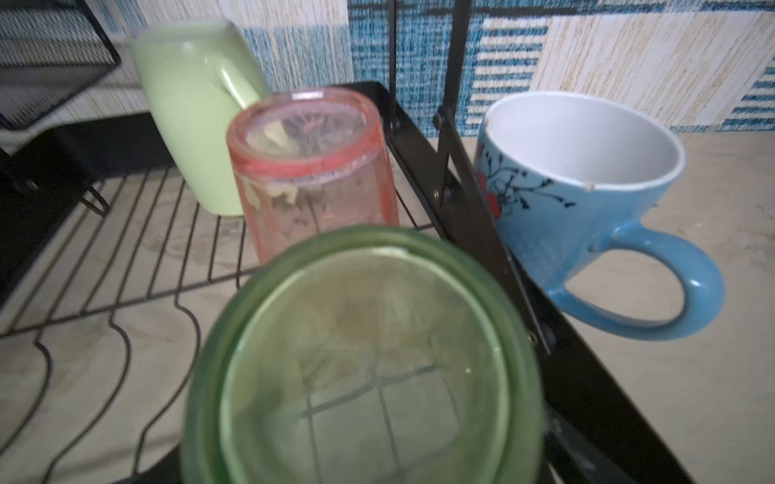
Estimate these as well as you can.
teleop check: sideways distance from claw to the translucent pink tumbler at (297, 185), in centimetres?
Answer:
I'd say 3 cm left.
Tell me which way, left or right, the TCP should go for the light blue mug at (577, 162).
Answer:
Going by the photo, right.
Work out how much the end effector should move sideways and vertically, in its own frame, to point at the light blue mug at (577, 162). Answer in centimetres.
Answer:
Go 11 cm right and 5 cm up.
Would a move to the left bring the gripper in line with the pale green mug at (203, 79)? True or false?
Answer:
true
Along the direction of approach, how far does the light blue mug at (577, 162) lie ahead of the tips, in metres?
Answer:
0.10 m forward.
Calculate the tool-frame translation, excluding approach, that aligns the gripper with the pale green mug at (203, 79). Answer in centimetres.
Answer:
The gripper should go 11 cm left and 9 cm up.
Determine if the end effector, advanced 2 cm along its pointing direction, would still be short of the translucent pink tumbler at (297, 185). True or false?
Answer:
true
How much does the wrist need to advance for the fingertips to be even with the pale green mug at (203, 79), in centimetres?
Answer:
12 cm along the approach axis.
